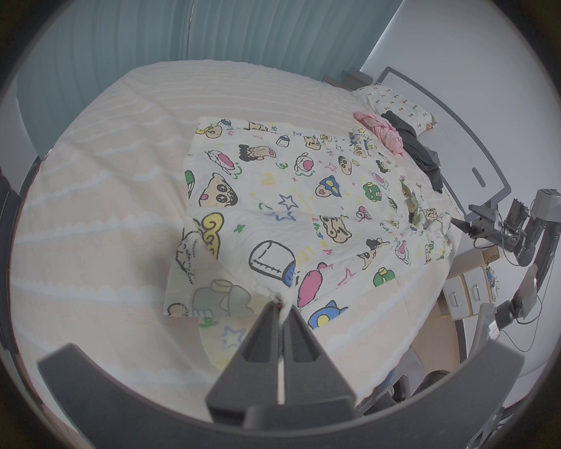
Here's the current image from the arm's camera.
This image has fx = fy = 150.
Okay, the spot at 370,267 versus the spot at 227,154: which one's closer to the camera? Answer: the spot at 370,267
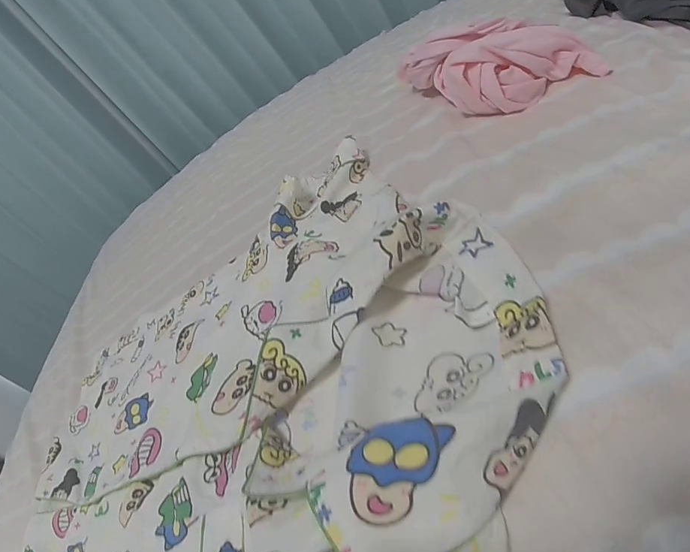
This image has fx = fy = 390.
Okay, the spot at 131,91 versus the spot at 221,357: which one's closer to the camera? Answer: the spot at 221,357
